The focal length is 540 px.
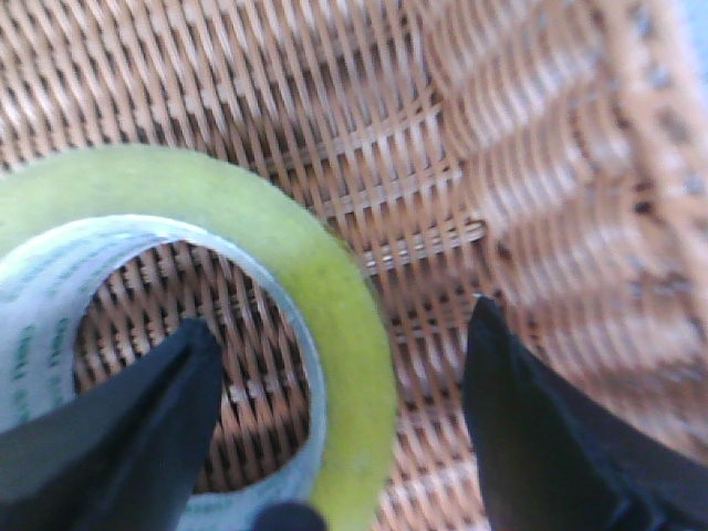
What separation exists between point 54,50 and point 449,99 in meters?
0.13

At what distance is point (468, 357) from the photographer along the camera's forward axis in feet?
0.40

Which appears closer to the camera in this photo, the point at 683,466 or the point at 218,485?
the point at 683,466

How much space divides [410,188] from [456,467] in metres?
0.09

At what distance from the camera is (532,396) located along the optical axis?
0.292 ft

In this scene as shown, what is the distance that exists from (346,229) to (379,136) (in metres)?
0.03

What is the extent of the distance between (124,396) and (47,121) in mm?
127

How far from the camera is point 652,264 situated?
0.12 meters

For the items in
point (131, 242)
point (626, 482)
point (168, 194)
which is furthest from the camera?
point (131, 242)

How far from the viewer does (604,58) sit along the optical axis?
0.378 feet

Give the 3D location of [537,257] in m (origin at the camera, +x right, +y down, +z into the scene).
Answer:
(0.050, 0.004, 0.149)

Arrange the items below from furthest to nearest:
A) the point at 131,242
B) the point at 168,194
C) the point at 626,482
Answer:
1. the point at 131,242
2. the point at 168,194
3. the point at 626,482

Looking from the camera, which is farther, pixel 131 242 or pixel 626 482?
pixel 131 242

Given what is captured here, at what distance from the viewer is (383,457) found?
0.12 meters

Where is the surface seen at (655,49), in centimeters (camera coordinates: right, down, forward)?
(6.0, -3.8, 10.9)

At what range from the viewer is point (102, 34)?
17.8 cm

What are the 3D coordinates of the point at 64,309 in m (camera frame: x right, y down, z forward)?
(-0.086, 0.020, 0.162)

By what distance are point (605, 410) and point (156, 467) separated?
74mm

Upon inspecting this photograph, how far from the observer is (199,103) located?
0.18 meters

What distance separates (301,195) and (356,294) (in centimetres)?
6.3

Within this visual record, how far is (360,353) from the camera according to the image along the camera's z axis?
0.393 feet

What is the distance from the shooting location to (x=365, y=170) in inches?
6.84

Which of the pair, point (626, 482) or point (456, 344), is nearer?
point (626, 482)
